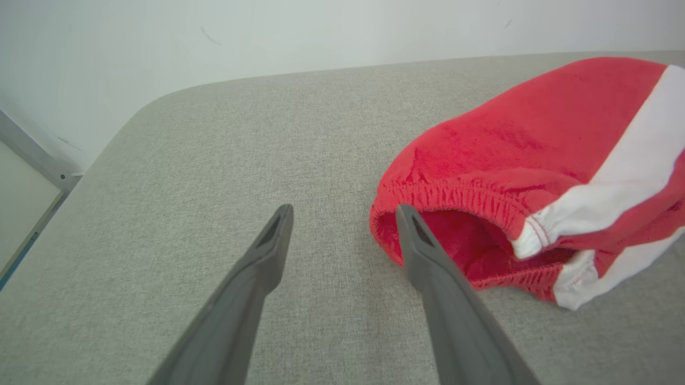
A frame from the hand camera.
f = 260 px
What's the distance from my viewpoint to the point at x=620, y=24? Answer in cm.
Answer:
approximately 48.4 cm
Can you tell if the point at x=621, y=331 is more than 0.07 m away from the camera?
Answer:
yes
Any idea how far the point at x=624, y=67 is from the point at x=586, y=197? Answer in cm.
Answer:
approximately 15.4 cm
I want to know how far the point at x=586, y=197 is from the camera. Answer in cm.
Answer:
approximately 11.2 cm
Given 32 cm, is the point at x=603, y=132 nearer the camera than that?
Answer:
yes
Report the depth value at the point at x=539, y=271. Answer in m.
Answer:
approximately 0.123 m
